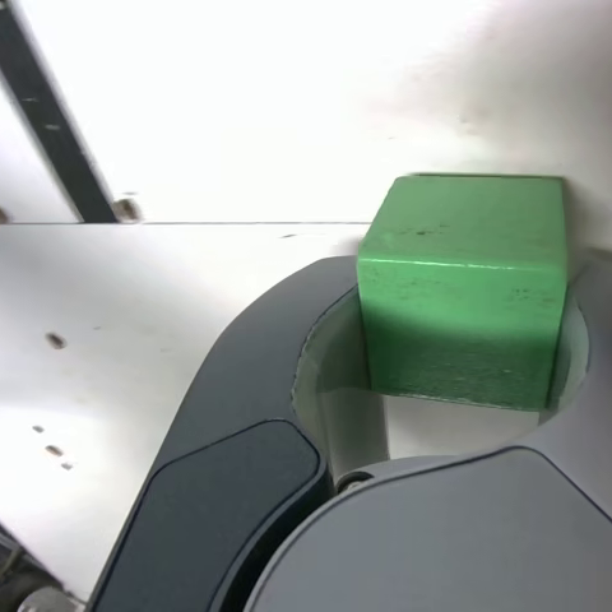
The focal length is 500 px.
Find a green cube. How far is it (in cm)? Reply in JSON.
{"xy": [462, 254], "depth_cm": 9.6}
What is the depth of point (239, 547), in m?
0.060
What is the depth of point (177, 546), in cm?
6.1
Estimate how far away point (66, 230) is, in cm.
18.6
